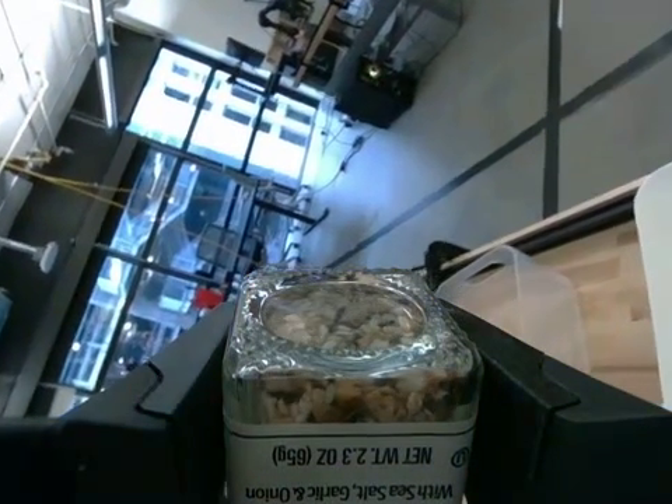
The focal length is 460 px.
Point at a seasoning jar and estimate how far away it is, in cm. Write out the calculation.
Position in the image: (353, 370)
Edge pixels: (224, 386), (478, 386)
Span in pixels = 478 - 224 = 254 px
Real span ≈ 3.9 cm
Distance = focal length × real span / span in pixels = 460 × 3.9 / 254 = 7.1 cm
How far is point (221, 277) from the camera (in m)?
4.66
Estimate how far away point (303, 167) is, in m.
5.12
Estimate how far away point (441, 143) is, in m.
2.79
